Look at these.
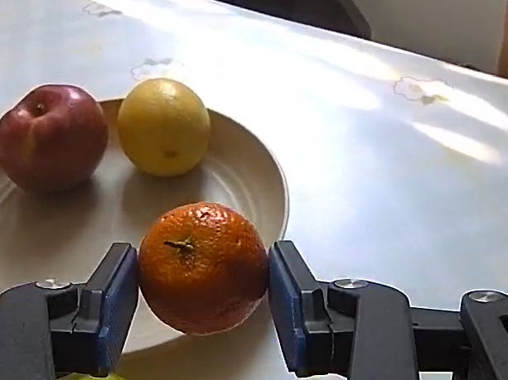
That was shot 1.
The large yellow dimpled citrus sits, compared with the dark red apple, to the right in the photo.
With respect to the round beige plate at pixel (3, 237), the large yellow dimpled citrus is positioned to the right in the frame.
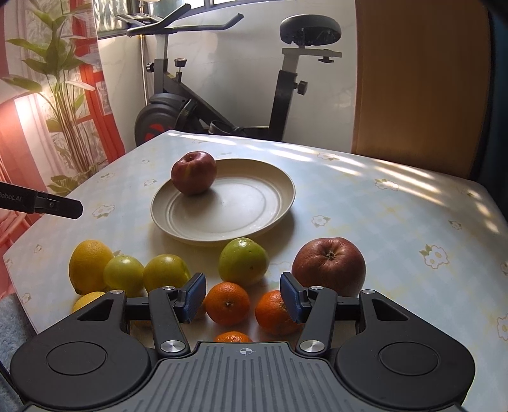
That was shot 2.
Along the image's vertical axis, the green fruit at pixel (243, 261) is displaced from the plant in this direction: down.
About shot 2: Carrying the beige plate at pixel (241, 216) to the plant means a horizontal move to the left in the frame.
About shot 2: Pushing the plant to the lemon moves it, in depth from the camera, closer
